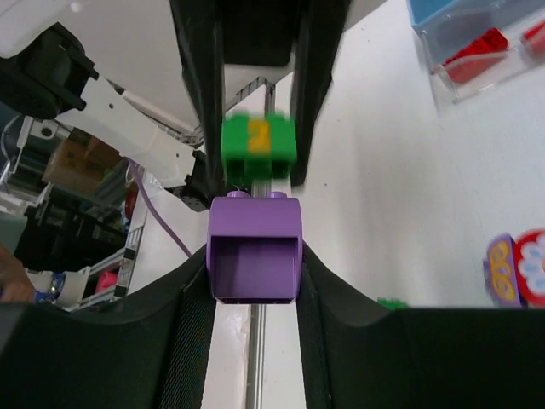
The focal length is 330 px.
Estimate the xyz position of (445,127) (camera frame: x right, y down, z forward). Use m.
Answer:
(0.210, -0.100, 0.402)

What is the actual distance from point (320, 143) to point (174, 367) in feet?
1.686

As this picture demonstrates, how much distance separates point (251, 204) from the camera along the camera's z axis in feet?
0.375

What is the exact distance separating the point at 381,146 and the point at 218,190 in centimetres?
27.8

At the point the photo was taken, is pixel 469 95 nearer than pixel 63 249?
Yes

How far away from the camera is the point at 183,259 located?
0.742 m

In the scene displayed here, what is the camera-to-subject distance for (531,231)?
27.5 cm

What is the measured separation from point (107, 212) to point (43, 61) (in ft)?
10.150

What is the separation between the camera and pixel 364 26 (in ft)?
1.930

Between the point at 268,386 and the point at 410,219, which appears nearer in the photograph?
the point at 410,219

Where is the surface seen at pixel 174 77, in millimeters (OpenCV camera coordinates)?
(-236, -316, 793)

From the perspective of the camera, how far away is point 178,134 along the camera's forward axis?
0.945 m

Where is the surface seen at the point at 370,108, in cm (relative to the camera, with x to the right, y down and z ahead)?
(14.9, -15.3, 50.4)

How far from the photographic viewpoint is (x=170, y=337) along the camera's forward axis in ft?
0.233

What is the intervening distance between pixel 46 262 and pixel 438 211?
2241 millimetres

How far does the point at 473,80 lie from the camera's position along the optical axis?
1.307 feet

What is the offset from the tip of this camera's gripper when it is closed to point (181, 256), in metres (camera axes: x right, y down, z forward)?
(-0.199, 0.090, 0.603)

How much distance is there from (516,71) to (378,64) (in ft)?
0.676

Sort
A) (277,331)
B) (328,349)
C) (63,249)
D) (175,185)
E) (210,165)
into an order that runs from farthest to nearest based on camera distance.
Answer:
1. (63,249)
2. (175,185)
3. (277,331)
4. (210,165)
5. (328,349)

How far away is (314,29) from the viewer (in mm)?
133

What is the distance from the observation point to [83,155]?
13.056 ft

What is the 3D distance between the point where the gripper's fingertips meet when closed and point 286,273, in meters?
0.037

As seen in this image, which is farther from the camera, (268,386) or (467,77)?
(268,386)

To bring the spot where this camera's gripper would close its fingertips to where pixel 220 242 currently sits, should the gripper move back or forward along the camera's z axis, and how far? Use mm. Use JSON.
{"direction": "back", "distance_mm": 35}

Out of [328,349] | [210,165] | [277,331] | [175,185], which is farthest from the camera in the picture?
[175,185]

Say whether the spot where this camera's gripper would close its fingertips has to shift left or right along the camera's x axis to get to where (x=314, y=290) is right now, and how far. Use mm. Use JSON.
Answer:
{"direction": "right", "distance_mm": 18}
